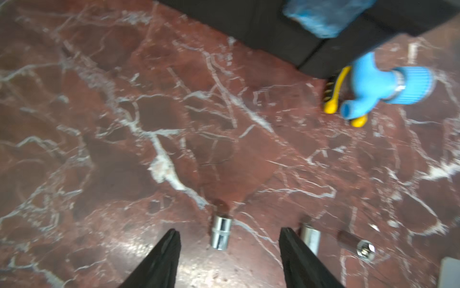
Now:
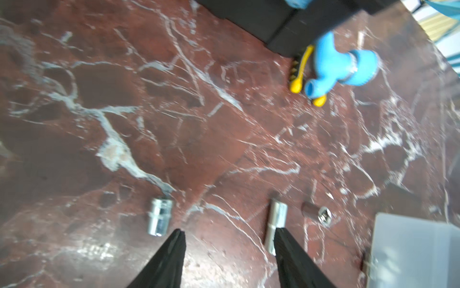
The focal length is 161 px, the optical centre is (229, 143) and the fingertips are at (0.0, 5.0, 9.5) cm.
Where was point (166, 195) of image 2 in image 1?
[199, 208]
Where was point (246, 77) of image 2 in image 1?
[277, 100]
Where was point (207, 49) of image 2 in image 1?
[241, 77]
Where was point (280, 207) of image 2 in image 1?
[312, 232]
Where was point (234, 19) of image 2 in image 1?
[267, 48]
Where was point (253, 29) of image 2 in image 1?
[285, 56]
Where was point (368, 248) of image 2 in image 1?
out of view
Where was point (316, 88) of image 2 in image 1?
[354, 109]
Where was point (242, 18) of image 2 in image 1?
[273, 48]
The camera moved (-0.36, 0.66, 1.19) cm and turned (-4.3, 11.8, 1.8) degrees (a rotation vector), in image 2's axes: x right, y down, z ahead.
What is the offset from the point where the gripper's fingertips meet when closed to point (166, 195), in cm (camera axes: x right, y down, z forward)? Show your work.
Same point in image 1: (199, 208)
Lens distortion: small
With the camera's turn undone = (199, 208) rotated by (4.3, -11.8, -1.8) degrees = (166, 199)
Parallax in y = 199 − 195 = 4 px, too small to triangulate
Depth ≈ 14.3 cm
Right of the camera ≈ -5.6 cm
Down from the camera ≈ 4.3 cm
Offset = (right, down, depth) − fingertips = (-5.6, 4.3, 14.3) − (0.0, 5.0, 9.5) = (-5.6, -0.7, 4.8) cm
Would the fingertips close on that exact spot? no
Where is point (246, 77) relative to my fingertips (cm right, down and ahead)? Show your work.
Same point in image 1: (277, 100)
Lens distortion: small, but non-square pixels can throw off triangulation
Depth ≈ 18.1 cm
Right of the camera ≈ 1.9 cm
Down from the camera ≈ -6.9 cm
Offset = (right, down, depth) − fingertips = (1.9, -6.9, 18.1) − (0.0, 5.0, 9.5) = (1.9, -11.9, 8.6) cm
Would the fingertips close on that exact spot? no
